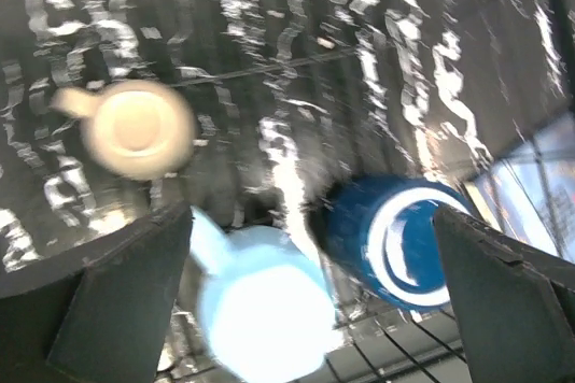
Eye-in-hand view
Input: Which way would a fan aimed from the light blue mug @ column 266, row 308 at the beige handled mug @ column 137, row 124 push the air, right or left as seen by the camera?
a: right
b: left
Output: b
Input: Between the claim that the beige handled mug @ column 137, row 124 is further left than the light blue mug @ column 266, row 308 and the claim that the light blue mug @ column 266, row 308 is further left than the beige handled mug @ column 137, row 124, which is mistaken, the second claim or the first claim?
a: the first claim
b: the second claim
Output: b
